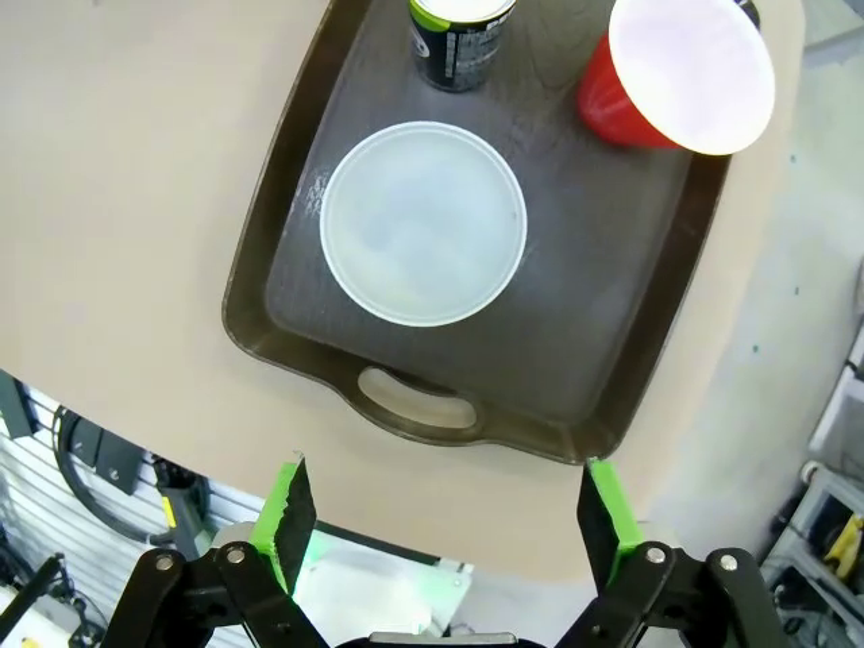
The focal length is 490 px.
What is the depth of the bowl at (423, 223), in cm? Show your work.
Physical size: about 11.4 cm
Opposite edges: (319, 224), (527, 224)
Size in the image = 527 - 319 = 208 px
Distance from the camera = focal length * physical size / size in the image = 490 * 11.4 / 208 = 26.9 cm
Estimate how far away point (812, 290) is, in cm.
125.4
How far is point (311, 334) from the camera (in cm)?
33.1
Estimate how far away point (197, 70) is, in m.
0.291
